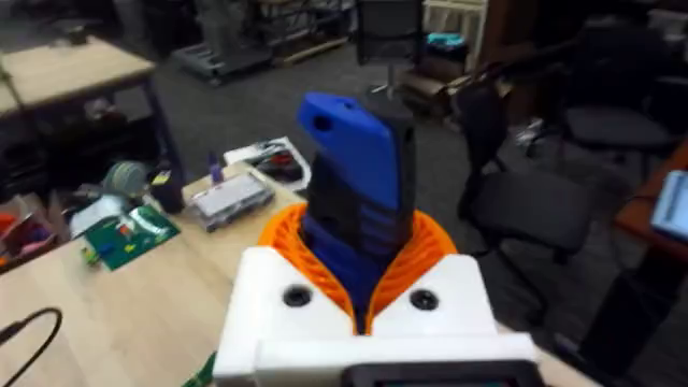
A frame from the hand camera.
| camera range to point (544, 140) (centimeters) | 292.2 |
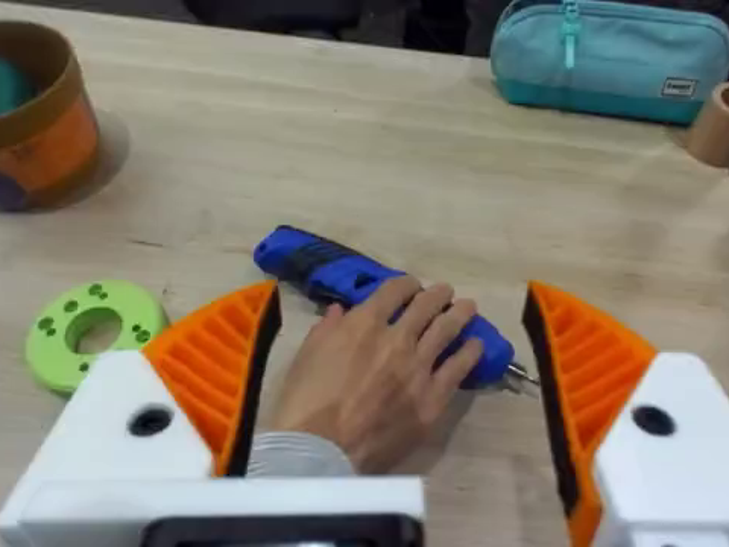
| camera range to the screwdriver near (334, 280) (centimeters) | 41.5 |
